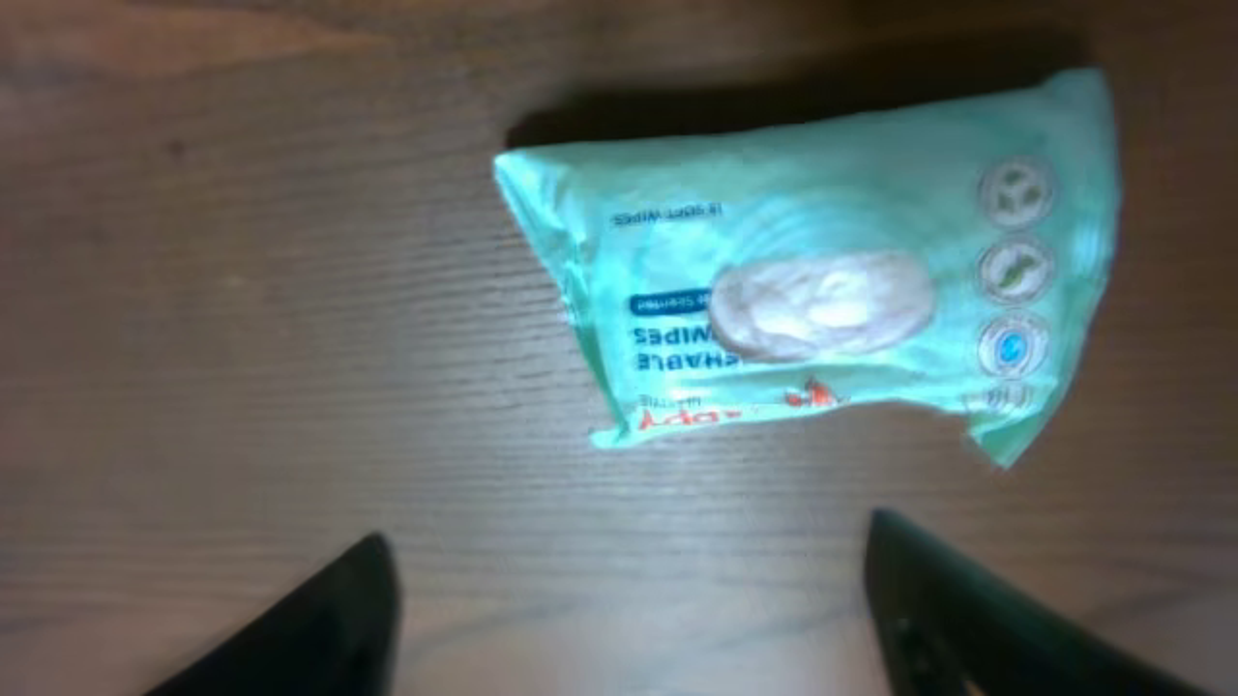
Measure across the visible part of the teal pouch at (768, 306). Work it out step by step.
True span: about 11.0 cm
Edge pixels: (575, 334), (1109, 257)
Apparent span = sqrt((1109 - 575)^2 + (334 - 257)^2) = 540 px
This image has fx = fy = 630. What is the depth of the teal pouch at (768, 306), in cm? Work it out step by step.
Distance = focal length * true span / apparent span = 630 * 11.0 / 540 = 12.8 cm
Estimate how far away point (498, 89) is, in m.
0.14
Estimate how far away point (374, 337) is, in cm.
17.5
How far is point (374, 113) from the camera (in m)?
0.15
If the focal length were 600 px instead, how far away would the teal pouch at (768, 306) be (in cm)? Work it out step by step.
Distance = focal length * true span / apparent span = 600 * 11.0 / 540 = 12.2 cm
